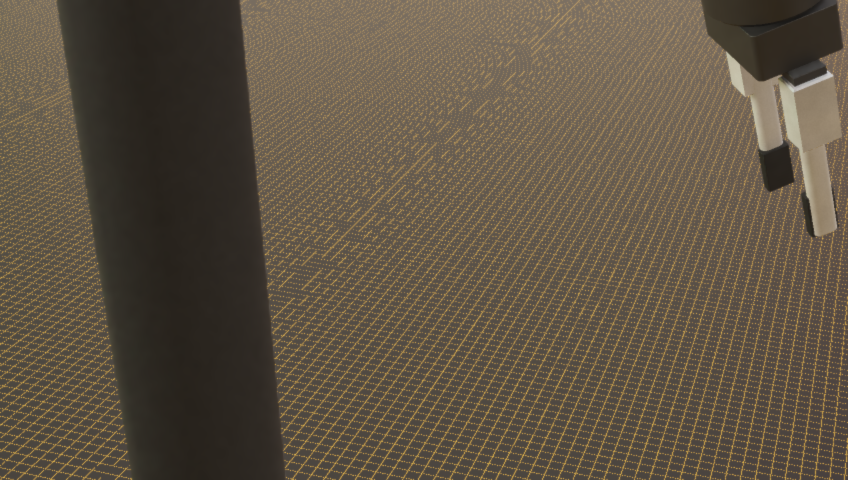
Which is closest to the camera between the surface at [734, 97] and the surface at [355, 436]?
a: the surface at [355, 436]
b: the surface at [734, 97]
a

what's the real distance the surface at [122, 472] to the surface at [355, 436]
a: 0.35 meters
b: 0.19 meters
b

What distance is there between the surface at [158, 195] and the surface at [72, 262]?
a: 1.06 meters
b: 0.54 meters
a

